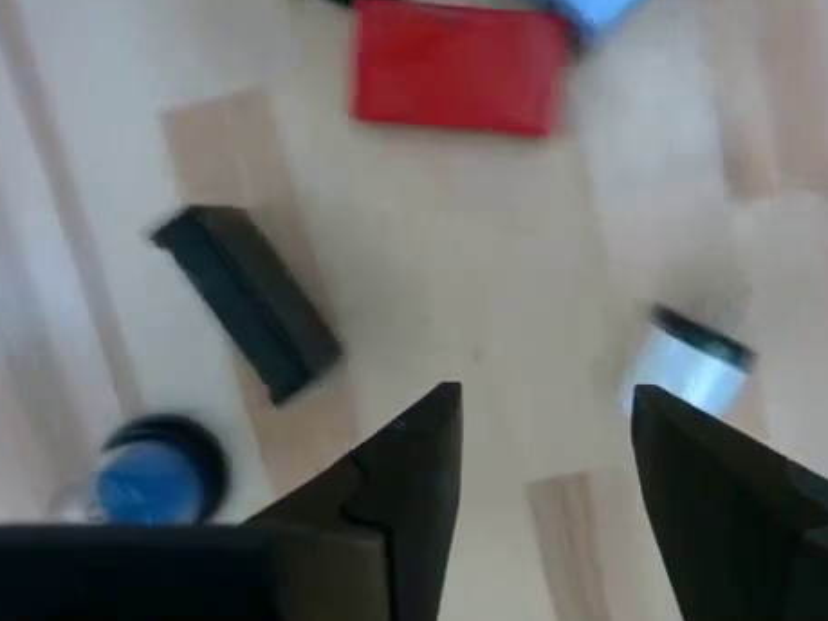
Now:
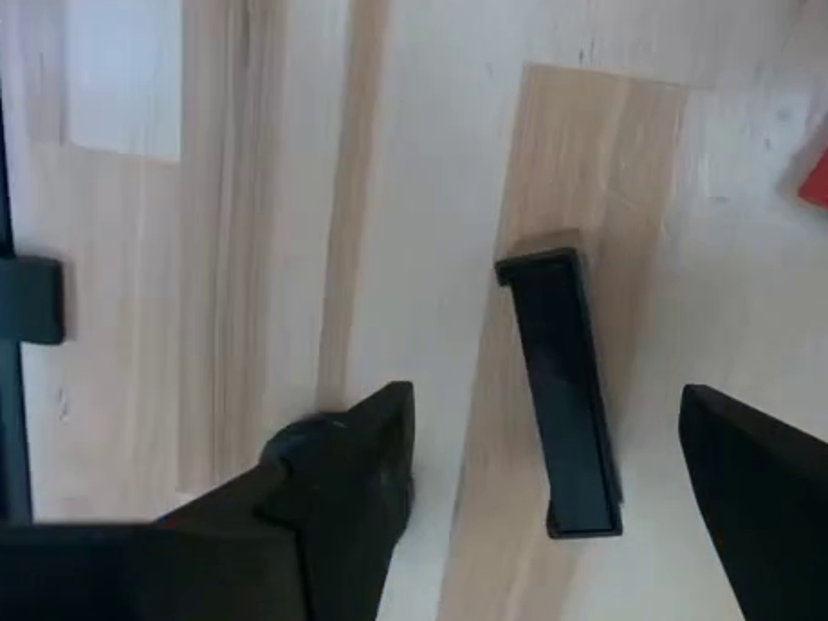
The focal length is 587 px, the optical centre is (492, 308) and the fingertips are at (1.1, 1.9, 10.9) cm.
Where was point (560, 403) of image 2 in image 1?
[231, 307]
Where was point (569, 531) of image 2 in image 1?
[280, 397]
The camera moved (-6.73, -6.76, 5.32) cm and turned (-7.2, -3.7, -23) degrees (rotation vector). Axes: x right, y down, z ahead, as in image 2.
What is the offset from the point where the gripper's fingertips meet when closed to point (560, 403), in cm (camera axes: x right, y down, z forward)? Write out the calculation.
Match in image 1: (231, 307)
Lens distortion: small
Corrected for the turn = (231, 307) rotated by (7.2, 3.7, 23) degrees = (305, 141)
Shift in y = 141 - 403 = -262 px
Pixels from centre = 141 - 308 = -167 px
Depth = (focal length · move down - pixels from centre · move ahead) / shift = (587 · (-6.76) - (-167) · 5.32) / (-262) = (-3968.12 - (-888.44)) / (-262) = -3079.68 / (-262) = 11.8 cm
Right of the camera = (x - centre x) · depth / focal length = (560 - 492) · 11.8 / 587 = 1.4 cm
Down from the camera = (y - centre y) · depth / focal length = (403 - 308) · 11.8 / 587 = 1.9 cm
Offset = (right, down, depth) - fingertips = (1.4, 1.9, 11.8) - (1.1, 1.9, 10.9) = (0.3, 0.0, 0.9) cm
Between the fingers? maybe
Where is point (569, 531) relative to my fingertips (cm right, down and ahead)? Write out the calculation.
Match in image 1: (280, 397)
Lens distortion: small
Corrected for the turn = (280, 397) rotated by (7.2, 3.7, 23) degrees = (319, 243)
Shift in y = 243 - 531 = -288 px
Pixels from centre = 243 - 308 = -65 px
Depth = (focal length · move down - pixels from centre · move ahead) / shift = (587 · (-6.76) - (-65) · 5.32) / (-288) = (-3968.12 - (-345.8)) / (-288) = -3622.32 / (-288) = 12.6 cm
Right of the camera = (x - centre x) · depth / focal length = (569 - 492) · 12.6 / 587 = 1.7 cm
Down from the camera = (y - centre y) · depth / focal length = (531 - 308) · 12.6 / 587 = 4.8 cm
Offset = (right, down, depth) - fingertips = (1.7, 4.8, 12.6) - (1.1, 1.9, 10.9) = (0.6, 2.9, 1.7) cm
Between the fingers? no
